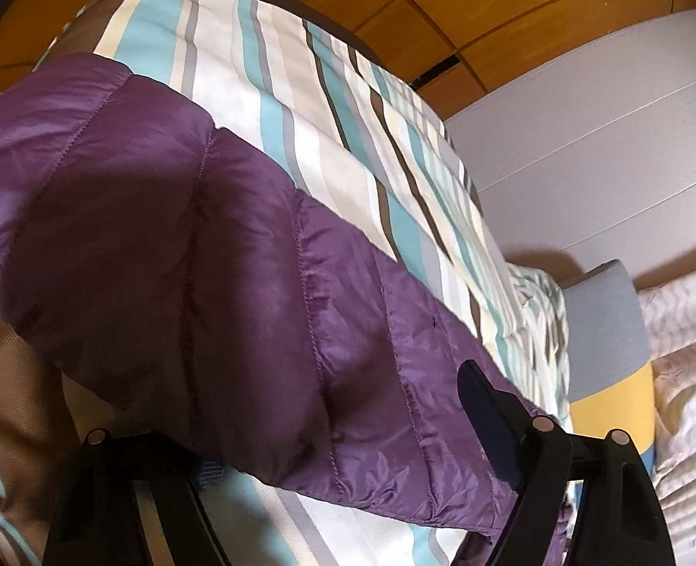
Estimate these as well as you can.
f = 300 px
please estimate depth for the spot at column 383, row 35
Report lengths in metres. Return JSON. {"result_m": 0.724}
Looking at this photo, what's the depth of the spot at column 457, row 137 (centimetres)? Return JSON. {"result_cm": 129.4}
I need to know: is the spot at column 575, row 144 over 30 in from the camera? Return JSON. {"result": true}
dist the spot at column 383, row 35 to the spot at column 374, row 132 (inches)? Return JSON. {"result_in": 31.1}
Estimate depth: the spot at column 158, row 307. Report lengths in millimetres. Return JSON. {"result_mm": 86}
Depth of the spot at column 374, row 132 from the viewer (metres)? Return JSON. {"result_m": 0.283}
